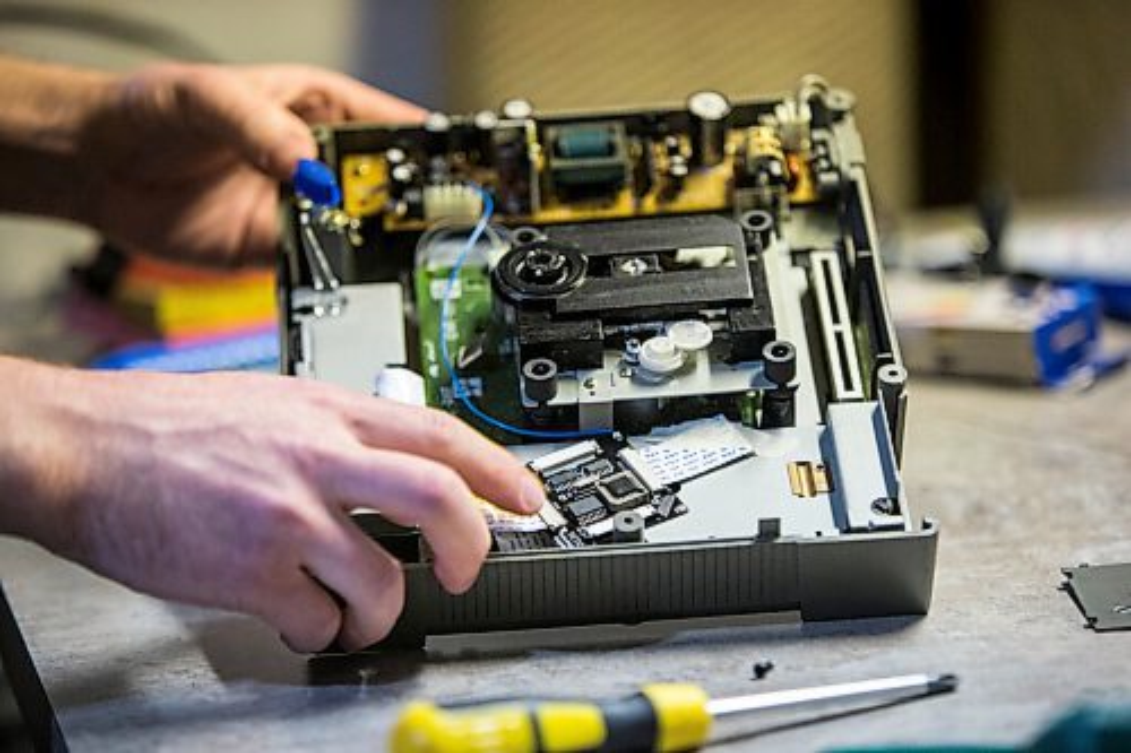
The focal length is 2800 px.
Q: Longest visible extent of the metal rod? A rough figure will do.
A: The longest side of the metal rod is approximately 4 inches.
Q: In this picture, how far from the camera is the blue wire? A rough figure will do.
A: In this image, the depth of the blue wire is roughly 46 inches.
